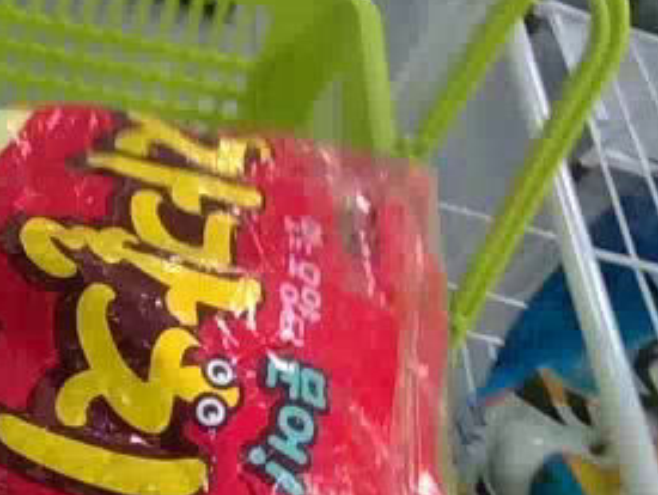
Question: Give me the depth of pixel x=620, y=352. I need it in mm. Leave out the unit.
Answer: 330

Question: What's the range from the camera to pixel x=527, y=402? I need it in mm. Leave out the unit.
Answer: 538

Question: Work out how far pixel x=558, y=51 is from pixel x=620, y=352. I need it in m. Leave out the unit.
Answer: 2.212

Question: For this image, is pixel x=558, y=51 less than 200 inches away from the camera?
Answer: yes

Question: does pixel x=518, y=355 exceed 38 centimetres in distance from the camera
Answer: yes

